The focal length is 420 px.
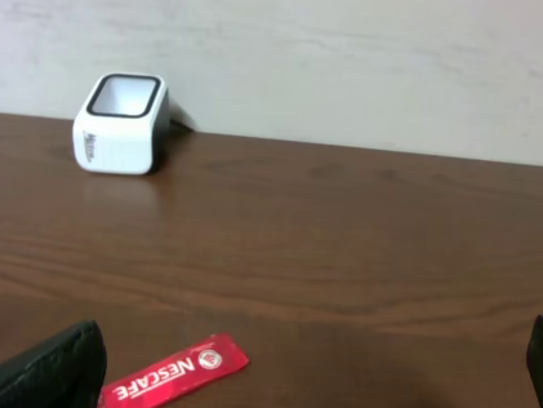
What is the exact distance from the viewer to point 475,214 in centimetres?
45.9

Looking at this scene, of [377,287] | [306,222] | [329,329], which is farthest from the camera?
[306,222]

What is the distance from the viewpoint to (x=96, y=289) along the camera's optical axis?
346 millimetres

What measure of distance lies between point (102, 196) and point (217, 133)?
206 mm

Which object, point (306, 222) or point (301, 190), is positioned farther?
point (301, 190)

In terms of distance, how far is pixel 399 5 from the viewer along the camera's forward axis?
49.1 cm

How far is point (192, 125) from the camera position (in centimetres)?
61.3

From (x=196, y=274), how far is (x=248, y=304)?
0.056 meters

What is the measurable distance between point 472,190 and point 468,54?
17.1cm

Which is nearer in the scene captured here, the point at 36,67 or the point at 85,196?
the point at 85,196

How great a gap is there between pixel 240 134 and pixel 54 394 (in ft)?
1.785

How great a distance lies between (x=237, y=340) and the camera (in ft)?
0.999

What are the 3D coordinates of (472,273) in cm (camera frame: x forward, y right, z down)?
(37.4, 18.8, 6.4)

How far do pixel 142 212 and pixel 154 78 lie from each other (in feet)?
0.627

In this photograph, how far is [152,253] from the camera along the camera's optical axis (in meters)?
0.385

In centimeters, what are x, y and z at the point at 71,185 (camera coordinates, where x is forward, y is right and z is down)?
(48.1, -21.9, -2.1)

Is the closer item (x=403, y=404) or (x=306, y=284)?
(x=403, y=404)

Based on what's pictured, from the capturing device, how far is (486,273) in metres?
0.374

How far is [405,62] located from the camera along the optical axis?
52.2 cm

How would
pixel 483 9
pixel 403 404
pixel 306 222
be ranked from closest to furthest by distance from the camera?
1. pixel 403 404
2. pixel 306 222
3. pixel 483 9

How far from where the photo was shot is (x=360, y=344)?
0.998ft

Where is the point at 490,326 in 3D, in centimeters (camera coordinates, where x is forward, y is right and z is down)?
(32.0, 17.6, 9.8)

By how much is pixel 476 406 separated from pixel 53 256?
35.3 cm
